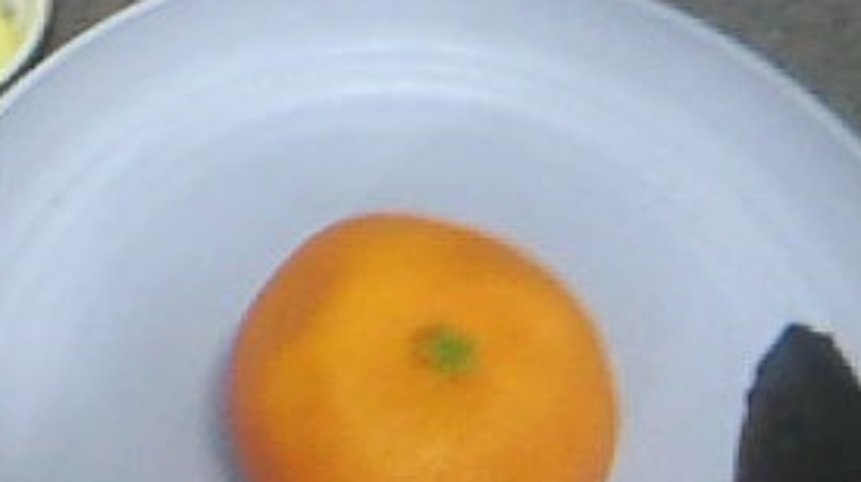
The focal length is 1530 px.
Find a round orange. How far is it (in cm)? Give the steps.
Pixel: (424, 408)
Endpoints: (226, 405), (615, 405)
Size in the image = 615 − 226 = 389 px
Physical size ≈ 7.1 cm
Depth = focal length × physical size ÷ size in the image = 1530 × 7.1 ÷ 389 = 27.9 cm
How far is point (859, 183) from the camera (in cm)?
32.9
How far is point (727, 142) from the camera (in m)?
0.345
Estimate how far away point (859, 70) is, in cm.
37.7
